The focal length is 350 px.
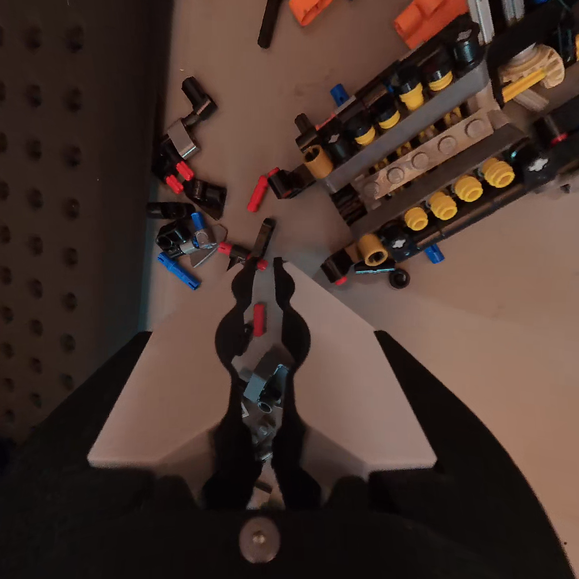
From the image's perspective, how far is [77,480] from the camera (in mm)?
57

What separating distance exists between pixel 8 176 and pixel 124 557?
18.2 centimetres

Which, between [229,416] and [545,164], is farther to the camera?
[545,164]

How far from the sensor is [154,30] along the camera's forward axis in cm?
13.8

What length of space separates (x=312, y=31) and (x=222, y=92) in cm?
4.2

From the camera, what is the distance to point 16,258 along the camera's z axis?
16.5cm

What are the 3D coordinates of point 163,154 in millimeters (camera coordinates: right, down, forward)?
(-58, -60, 154)

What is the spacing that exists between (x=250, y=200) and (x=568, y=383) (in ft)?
0.471

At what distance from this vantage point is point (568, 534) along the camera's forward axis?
0.498 ft

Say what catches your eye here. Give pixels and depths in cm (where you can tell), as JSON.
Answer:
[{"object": "dark perforated panel", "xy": [36, 151], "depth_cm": 15.1}, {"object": "small black-and-red pin", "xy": [261, 264]}]

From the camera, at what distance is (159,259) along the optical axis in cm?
16.7

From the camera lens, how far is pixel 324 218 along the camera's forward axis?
0.491 ft

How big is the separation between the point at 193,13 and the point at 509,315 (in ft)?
0.576

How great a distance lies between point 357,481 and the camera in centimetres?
6.0

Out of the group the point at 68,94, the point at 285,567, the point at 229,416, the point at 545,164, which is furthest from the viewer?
the point at 68,94

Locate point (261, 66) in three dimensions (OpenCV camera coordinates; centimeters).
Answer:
(-1.3, -9.0, 14.3)

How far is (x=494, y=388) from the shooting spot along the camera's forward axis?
0.484 feet

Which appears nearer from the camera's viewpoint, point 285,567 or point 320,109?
point 285,567
